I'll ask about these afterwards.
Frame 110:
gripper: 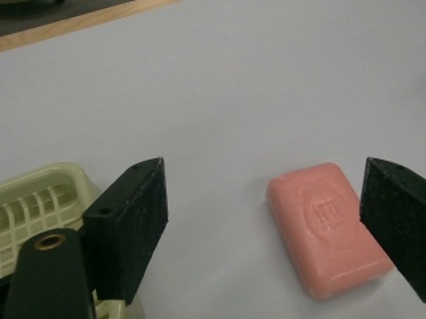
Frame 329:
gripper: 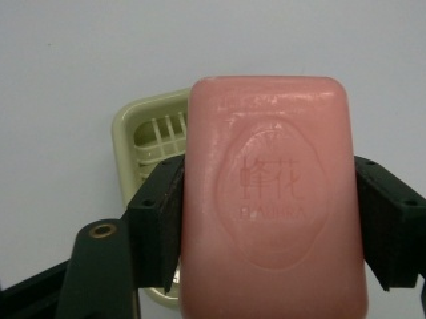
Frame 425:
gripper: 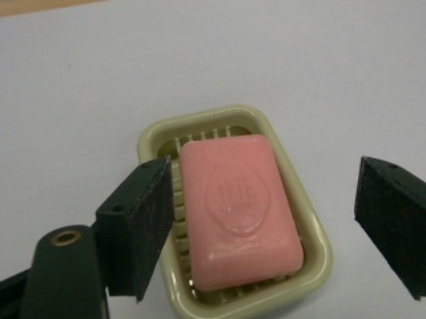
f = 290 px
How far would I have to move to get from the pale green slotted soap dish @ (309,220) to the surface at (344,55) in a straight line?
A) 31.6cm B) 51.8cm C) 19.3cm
C
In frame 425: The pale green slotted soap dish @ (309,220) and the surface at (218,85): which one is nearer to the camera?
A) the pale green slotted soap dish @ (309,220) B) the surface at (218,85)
A
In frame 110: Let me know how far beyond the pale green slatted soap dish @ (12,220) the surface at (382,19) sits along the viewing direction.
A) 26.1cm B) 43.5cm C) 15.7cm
C
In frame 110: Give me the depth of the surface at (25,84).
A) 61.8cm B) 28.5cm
B
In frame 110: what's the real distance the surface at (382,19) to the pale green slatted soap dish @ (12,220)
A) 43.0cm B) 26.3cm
A
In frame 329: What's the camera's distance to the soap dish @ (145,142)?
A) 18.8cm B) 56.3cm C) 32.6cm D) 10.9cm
A
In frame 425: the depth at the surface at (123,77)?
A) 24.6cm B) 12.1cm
A
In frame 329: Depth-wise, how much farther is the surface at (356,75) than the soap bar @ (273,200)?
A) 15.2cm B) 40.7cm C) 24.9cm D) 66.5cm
A
